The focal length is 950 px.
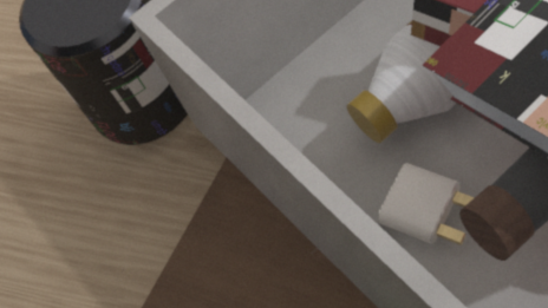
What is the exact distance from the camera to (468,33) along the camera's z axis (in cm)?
46.8

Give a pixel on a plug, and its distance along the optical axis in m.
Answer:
[423,204], 0.536 m

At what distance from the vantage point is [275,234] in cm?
56.6

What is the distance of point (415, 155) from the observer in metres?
0.567

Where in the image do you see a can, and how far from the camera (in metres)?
[100,46], 0.529 metres

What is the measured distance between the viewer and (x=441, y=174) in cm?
55.7

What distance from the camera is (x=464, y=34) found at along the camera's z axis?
18.50 inches

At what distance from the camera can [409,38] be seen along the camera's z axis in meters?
0.543

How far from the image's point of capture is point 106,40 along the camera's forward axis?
529 millimetres
